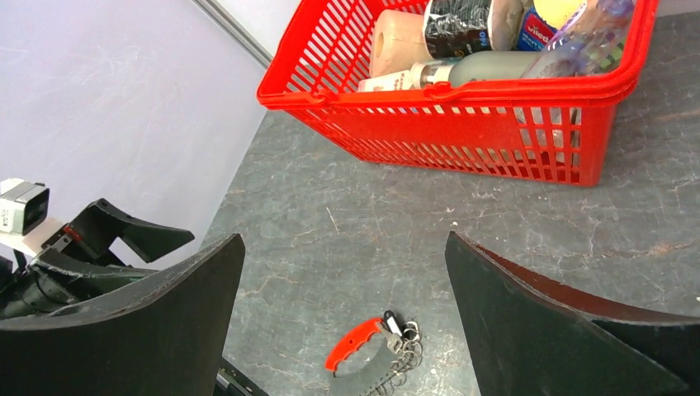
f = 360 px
Lateral offset direction of the red basket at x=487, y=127 relative to the TCP: left or right? Format: JSON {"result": "right"}
Would moving the gripper 20 in in its pointing direction leave it still before the red basket? Format: JSON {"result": false}
How much left-right adjustment before the fingers are lined up with the key at x=394, y=341? Use inches. Format: JSON Use signs: + is right. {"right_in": 2.6}
distance gripper fingertips→the red strap at x=361, y=333? Use inches. Format: JSON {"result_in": 16.7}
